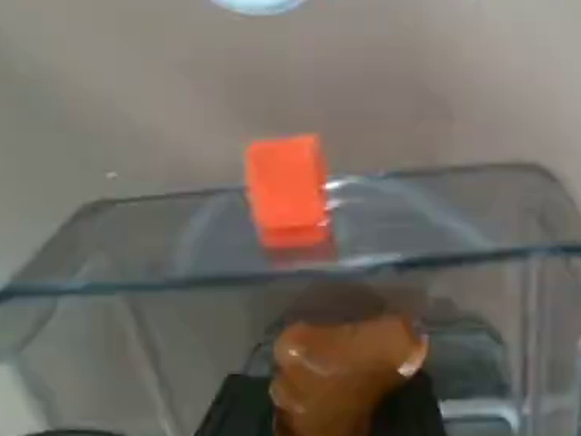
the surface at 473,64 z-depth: 22.9 centimetres
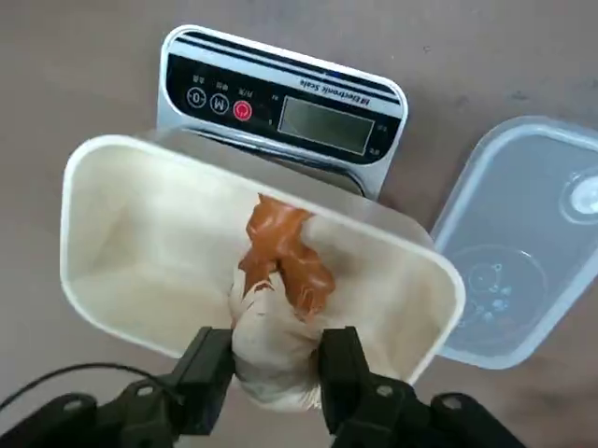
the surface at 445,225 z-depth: 25.0 centimetres
